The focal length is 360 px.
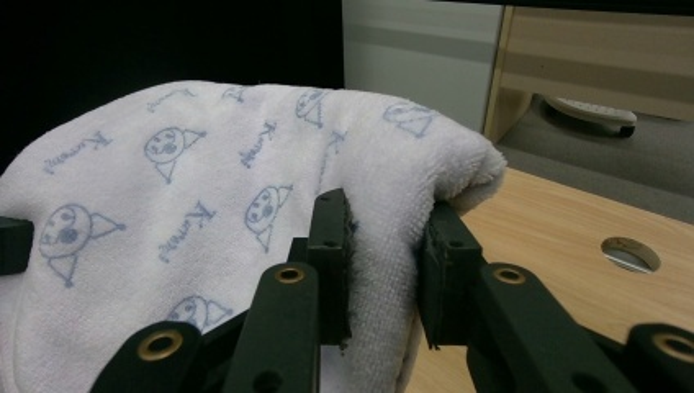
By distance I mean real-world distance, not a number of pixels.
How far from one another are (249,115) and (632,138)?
1878mm

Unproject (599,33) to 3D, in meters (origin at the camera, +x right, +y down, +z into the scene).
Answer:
(0.782, -0.501, 1.089)

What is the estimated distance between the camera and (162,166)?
15.1 cm

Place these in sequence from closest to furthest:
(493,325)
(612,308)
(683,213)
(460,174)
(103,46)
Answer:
(493,325), (460,174), (612,308), (103,46), (683,213)

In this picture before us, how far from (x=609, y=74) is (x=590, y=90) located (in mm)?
70

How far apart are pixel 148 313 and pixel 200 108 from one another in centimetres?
9.9

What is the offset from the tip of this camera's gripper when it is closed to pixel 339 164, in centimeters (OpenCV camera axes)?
(-1.1, -1.7, 0.5)

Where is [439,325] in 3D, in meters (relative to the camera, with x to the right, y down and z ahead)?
(0.021, 0.029, 0.080)

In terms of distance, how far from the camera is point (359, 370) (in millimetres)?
84

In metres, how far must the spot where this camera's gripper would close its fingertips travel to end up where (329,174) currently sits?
0.021

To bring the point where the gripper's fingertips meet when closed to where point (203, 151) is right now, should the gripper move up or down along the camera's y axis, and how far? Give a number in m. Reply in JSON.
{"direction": "up", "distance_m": 0.026}

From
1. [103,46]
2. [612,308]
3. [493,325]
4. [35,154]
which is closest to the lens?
[493,325]

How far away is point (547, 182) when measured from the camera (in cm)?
46.1

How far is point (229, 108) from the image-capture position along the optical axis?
0.554 ft

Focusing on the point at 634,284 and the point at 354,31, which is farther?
the point at 354,31

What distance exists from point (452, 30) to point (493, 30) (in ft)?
0.478

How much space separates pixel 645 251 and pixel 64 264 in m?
0.472

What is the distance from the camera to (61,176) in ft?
0.462

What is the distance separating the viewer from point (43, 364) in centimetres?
10.8

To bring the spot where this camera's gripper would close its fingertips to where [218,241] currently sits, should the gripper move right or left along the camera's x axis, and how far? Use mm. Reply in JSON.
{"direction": "left", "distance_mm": 54}

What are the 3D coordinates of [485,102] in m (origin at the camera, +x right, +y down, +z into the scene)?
(0.544, -0.367, 1.391)

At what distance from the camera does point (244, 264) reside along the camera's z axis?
0.382 ft

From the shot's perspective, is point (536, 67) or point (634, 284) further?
point (536, 67)

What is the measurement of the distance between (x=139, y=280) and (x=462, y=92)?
1471 millimetres

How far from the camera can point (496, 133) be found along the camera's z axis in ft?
5.042

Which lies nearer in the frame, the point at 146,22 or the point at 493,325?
the point at 493,325

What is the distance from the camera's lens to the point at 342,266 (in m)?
0.076
